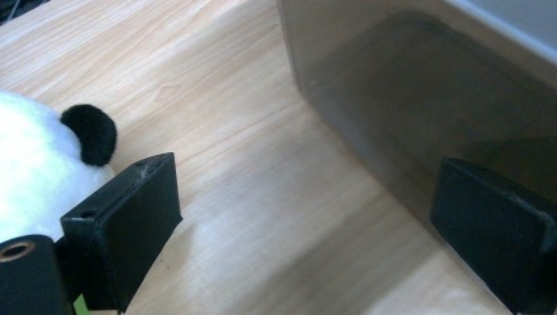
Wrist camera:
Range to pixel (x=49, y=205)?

Close to 11.6 centimeters.

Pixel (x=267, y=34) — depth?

I'd estimate 22.8 centimeters.

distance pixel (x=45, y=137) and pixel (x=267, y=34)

Estimated: 16.5 centimeters.

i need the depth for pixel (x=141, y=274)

Maybe 7.4 centimeters.

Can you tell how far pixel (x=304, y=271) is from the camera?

Its depth is about 15.1 centimeters.

